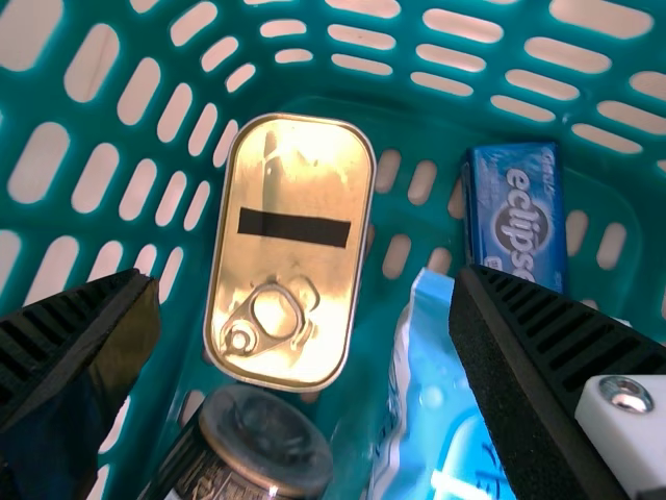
Input: Determine whether the gold tin located at (299, 182) is wider than 1 inch. (yes/no)
Output: yes
Input: wondering how long the gold tin located at (299, 182) is
Output: approximately 4.0 inches
Input: I'm trying to figure out if the light-blue packet located at (435, 453) or the blue box located at (512, 186) is closer to the camera. Which?
Output: the light-blue packet
Input: Which one is less deep in the scene, the gold tin located at (299, 182) or the basket located at (128, 96)?
Output: the basket
